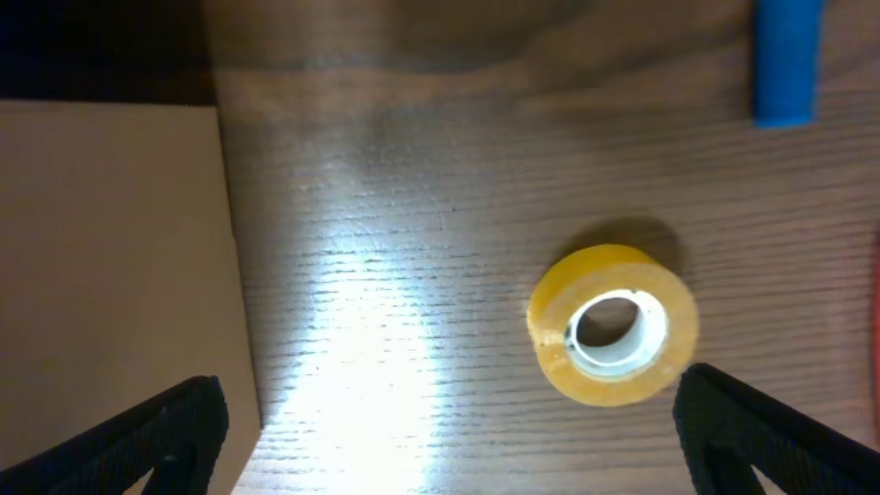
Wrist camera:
Looking from the camera, where would a wedge on the blue marker at (787, 35) stop it from drifting sideways into the tape roll at (612, 376), left or right?
Answer:
left
To bring the blue marker at (787, 35) horizontally closer to the tape roll at (612, 376), is moving it leftward in the image the wrong way?
Answer:
no
Which of the tape roll at (612, 376) or the blue marker at (787, 35) would a wiper moving downward from the image's top border reach sooner?
Answer:
the blue marker
Turn the image a quarter turn anticlockwise: which of the tape roll at (612, 376) or the blue marker at (787, 35) is then nearer the left-hand edge?
Answer:
the blue marker
